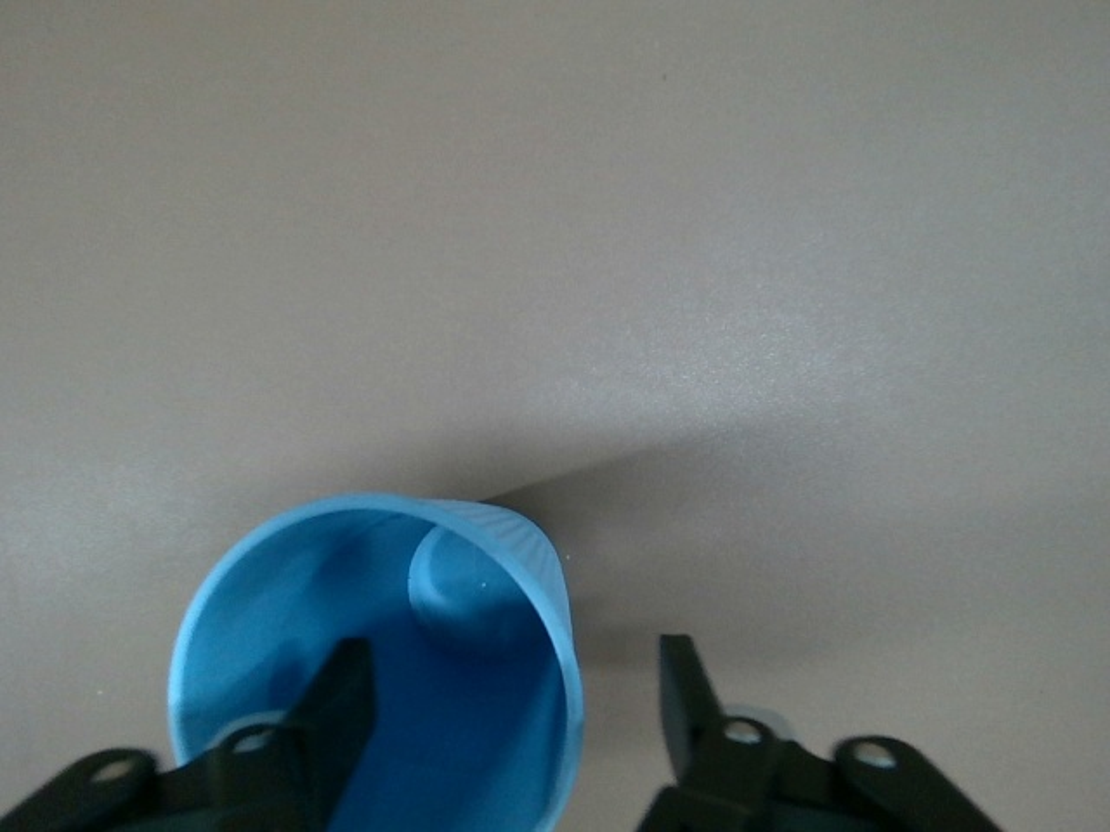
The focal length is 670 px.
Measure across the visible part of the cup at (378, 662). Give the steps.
Physical span ≈ 8.5 cm
Edge pixels: (172, 662), (576, 662)
Span in the image = 576 - 172 = 404 px
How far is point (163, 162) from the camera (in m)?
0.251
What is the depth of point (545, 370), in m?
0.236
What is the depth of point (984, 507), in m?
0.221
